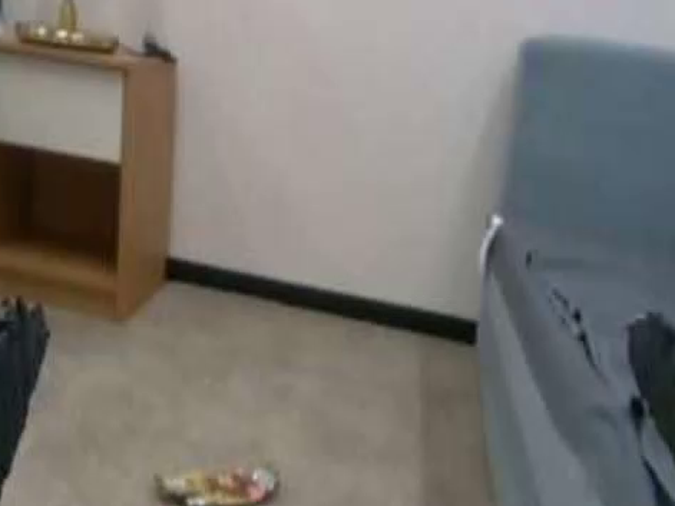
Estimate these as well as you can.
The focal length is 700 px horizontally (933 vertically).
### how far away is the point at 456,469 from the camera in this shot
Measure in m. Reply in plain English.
Its depth is about 1.26 m.

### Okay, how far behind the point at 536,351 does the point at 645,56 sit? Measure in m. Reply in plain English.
I'd say 0.65 m.

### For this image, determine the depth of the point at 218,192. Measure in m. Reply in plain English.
The point at 218,192 sits about 1.83 m away.

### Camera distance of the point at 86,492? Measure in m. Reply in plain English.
Roughly 1.00 m from the viewpoint.

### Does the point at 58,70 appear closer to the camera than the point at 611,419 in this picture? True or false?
false

